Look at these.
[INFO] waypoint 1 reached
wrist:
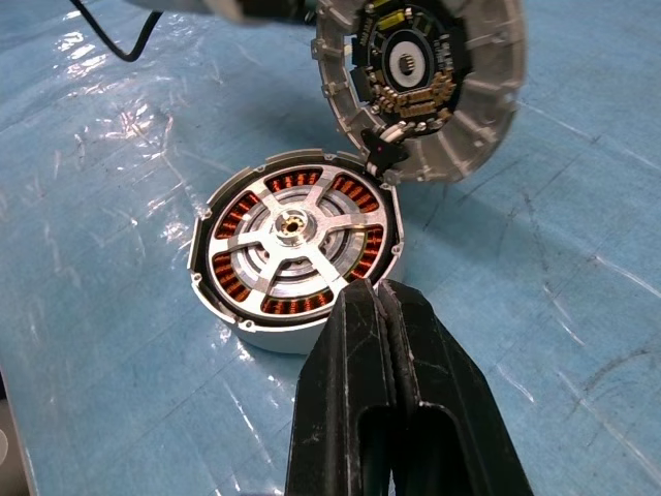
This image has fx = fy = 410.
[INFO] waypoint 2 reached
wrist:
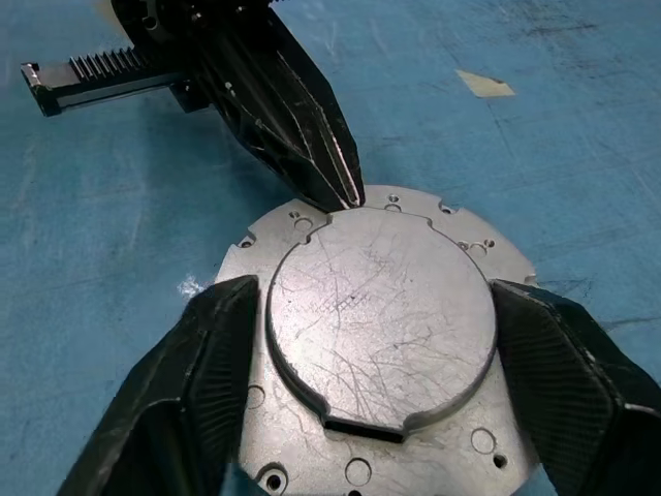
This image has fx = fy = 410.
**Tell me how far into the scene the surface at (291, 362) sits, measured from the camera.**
roughly 8.5 centimeters

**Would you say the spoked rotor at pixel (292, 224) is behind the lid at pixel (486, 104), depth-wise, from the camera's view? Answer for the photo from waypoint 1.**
yes

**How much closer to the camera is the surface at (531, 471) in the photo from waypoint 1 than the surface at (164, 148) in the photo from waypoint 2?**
4.7 centimeters

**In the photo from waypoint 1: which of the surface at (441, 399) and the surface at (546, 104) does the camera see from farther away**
the surface at (546, 104)

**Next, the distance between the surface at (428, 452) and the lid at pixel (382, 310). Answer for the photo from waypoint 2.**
roughly 3.0 centimeters

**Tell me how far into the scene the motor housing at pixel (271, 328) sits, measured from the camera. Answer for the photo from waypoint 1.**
roughly 15.6 centimeters

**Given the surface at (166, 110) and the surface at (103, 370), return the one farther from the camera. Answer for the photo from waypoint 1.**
the surface at (166, 110)

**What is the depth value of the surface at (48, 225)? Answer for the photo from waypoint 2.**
roughly 16.1 centimeters

